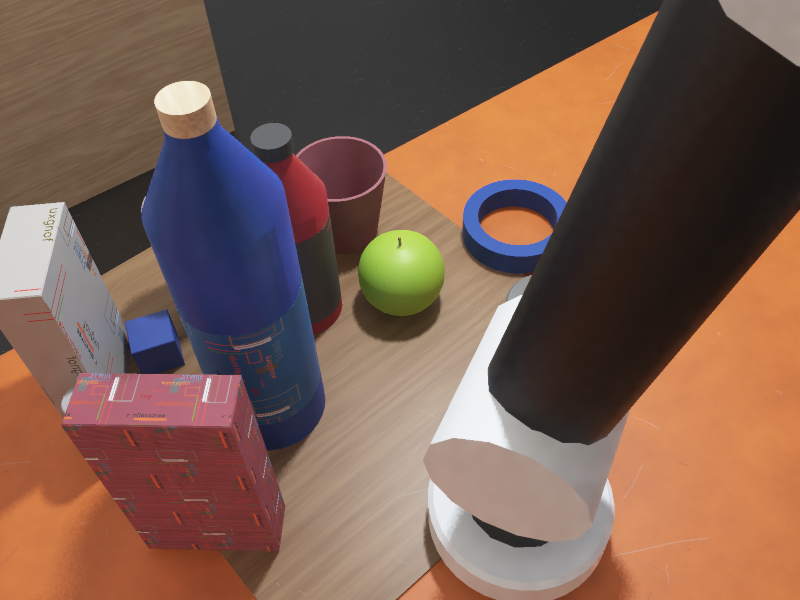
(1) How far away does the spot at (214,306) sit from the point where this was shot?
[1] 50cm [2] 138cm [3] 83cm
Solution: 1
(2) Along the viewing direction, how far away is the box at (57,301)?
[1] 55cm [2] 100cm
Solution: 1
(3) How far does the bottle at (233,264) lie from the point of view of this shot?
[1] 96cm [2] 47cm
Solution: 2
